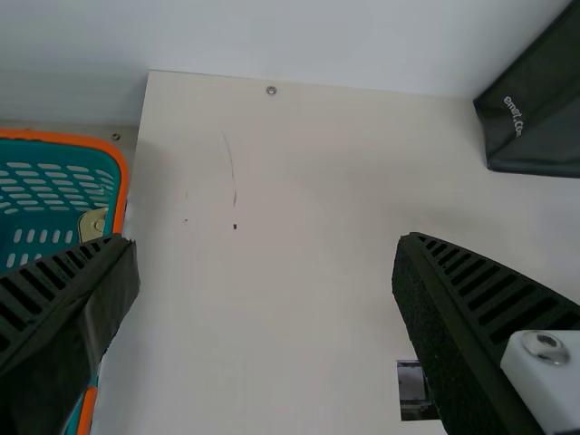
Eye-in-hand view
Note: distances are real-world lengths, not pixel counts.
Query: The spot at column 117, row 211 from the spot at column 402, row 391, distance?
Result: 0.36 meters
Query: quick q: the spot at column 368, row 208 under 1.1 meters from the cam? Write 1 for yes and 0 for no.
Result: 1
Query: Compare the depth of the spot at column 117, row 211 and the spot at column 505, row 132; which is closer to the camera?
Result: the spot at column 117, row 211
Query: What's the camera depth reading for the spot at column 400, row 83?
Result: 0.52 meters
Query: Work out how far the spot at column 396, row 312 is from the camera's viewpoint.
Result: 0.42 meters
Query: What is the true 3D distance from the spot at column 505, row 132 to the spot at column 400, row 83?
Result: 0.16 meters
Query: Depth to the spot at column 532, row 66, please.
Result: 0.44 meters
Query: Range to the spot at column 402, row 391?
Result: 0.39 meters
